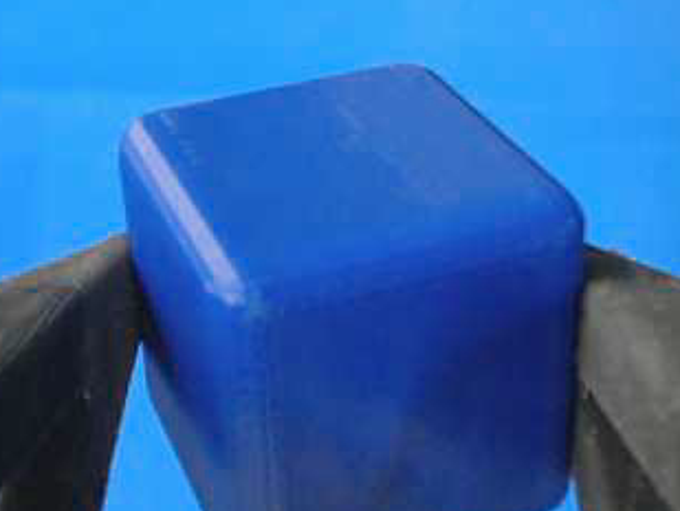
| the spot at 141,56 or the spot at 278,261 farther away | the spot at 141,56 |
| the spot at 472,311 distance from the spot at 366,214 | 1.2 cm |
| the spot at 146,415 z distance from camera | 47.2 cm |
